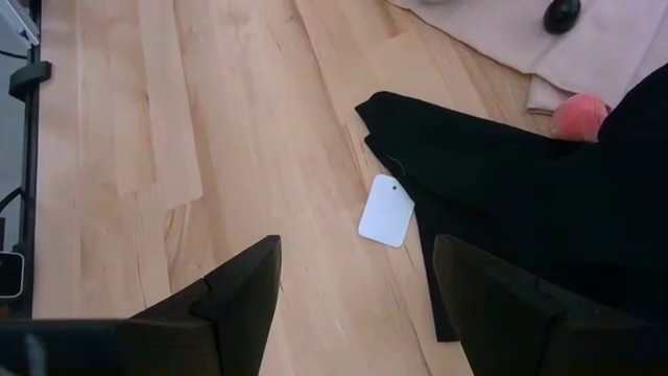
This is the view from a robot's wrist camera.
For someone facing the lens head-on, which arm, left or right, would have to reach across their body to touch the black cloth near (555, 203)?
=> Right
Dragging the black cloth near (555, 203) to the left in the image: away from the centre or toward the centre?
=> Toward the centre
